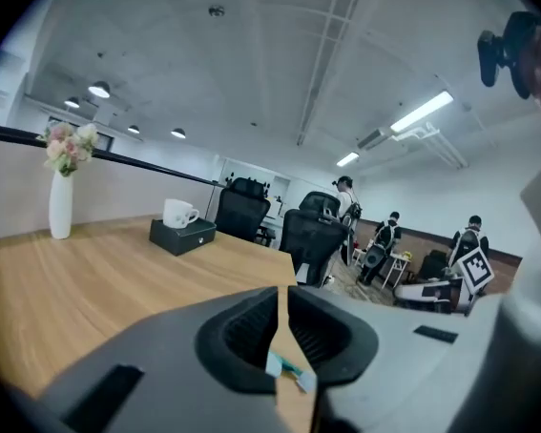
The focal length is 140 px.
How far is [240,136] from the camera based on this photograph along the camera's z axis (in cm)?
473.2

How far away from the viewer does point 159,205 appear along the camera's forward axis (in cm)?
71.4

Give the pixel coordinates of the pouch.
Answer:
(287,367)

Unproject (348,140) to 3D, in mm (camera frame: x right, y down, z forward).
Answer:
(2201, -2181, 3477)

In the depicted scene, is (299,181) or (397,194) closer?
(397,194)

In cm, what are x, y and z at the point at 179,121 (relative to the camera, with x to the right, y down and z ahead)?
(-343.2, -352.2, 436.0)

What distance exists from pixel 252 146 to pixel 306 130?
6.601 feet

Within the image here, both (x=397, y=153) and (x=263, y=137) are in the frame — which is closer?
(x=397, y=153)

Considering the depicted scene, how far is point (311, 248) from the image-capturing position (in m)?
1.031

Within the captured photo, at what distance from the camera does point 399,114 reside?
175.0cm

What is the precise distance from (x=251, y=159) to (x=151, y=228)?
4.898 metres

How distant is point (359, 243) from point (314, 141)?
150.92 inches

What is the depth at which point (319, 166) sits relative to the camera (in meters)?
4.820

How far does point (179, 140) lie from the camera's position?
467.4 cm

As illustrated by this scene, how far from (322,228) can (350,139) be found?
3772 mm

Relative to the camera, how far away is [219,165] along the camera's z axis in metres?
4.859

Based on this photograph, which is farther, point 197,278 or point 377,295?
point 377,295

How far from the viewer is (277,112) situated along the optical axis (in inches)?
139.10
